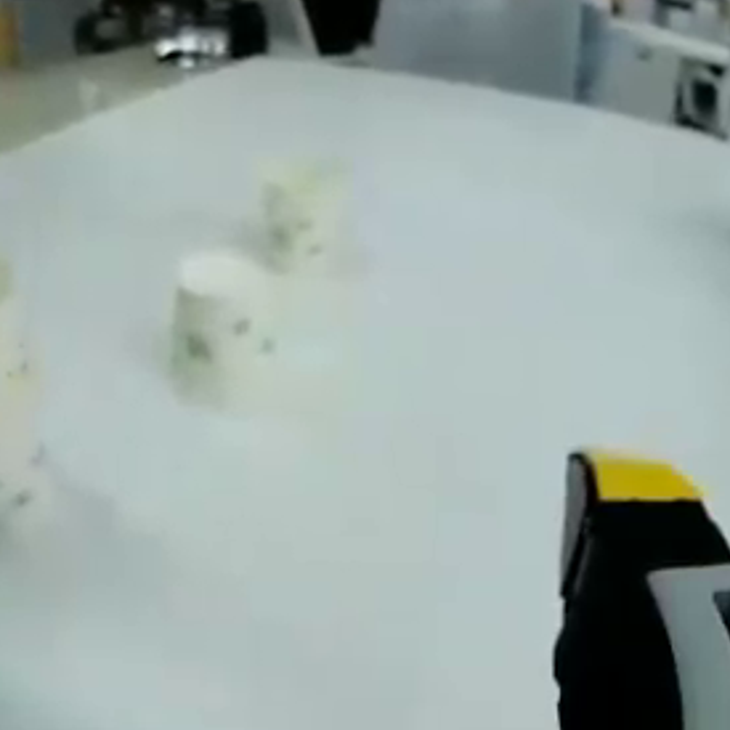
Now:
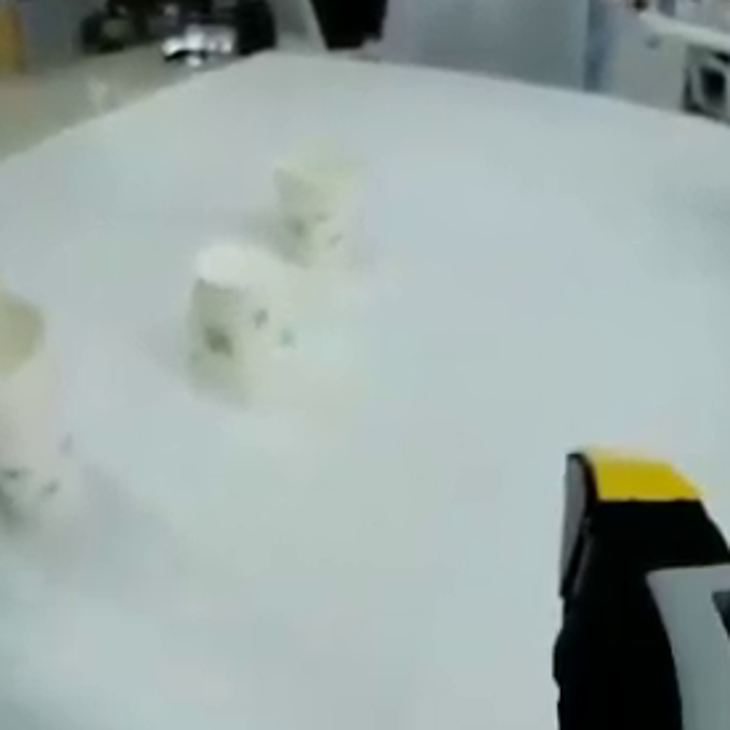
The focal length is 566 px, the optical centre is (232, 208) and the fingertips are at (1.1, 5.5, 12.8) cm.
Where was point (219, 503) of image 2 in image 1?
[197, 508]
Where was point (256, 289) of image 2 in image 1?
[236, 298]
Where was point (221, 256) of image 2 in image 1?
[204, 263]
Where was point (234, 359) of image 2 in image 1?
[215, 366]
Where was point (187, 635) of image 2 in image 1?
[161, 641]
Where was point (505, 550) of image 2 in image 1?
[487, 557]
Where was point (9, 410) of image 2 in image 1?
out of view
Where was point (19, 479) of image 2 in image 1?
out of view
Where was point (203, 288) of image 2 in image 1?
[183, 296]
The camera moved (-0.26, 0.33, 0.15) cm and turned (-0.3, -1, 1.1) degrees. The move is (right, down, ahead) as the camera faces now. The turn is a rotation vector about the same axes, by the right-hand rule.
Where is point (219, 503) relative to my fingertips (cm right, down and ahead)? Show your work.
In image 1: (197, 508)
Lens distortion: too large to triangulate
Estimated depth ≈ 26.3 cm
Right of the camera ≈ -0.7 cm
Down from the camera ≈ 15.1 cm
Offset = (right, down, depth) - fingertips = (-0.7, 15.1, 26.3) - (1.1, 5.5, 12.8) = (-1.8, 9.6, 13.5) cm
Would the fingertips close on that exact spot? no
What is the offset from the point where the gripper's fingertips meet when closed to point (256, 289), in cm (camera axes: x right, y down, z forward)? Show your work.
In image 1: (236, 298)
Lens distortion: small
With the camera's turn undone = (236, 298) rotated by (0.3, 1, -1.1) degrees = (248, 295)
Parallax in x = 248 - 256 = -8 px, too small to triangulate
Estimated depth ≈ 30.3 cm
Right of the camera = (x - centre x) * depth / focal length = (256 - 232) * 30.3 / 566 = 1.3 cm
Down from the camera = (y - centre y) * depth / focal length = (289 - 208) * 30.3 / 566 = 4.3 cm
Offset = (right, down, depth) - fingertips = (1.3, 4.3, 30.3) - (1.1, 5.5, 12.8) = (0.2, -1.2, 17.5) cm
Would the fingertips close on that exact spot? no
